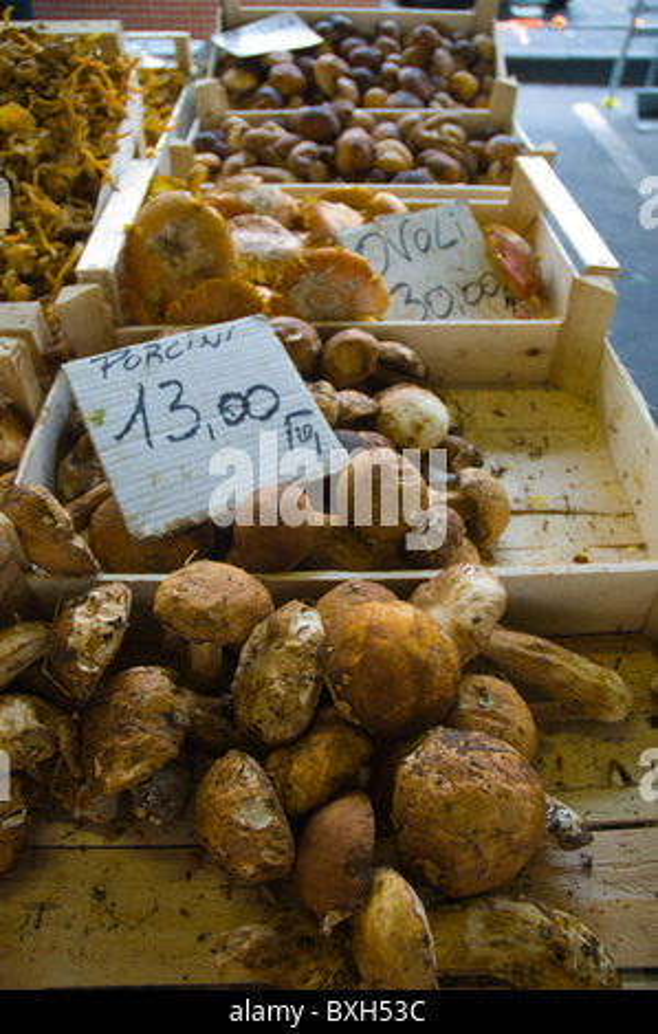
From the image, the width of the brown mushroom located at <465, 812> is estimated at 78 millimeters.
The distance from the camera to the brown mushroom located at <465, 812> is 498 millimeters.
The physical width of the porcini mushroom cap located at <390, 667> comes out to 75 millimeters.
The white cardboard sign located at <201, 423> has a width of 162 millimeters.
